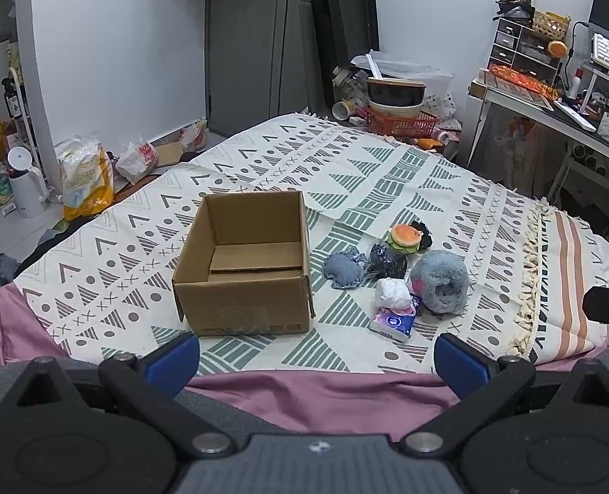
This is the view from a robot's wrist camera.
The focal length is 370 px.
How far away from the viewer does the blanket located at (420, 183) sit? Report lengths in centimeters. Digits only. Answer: 75.0
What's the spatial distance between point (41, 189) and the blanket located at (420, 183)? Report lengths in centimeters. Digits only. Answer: 147.7
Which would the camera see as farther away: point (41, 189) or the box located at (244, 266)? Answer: point (41, 189)
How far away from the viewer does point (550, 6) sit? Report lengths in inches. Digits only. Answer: 29.7
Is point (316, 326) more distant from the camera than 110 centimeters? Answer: no
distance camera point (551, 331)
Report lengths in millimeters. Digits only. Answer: 448
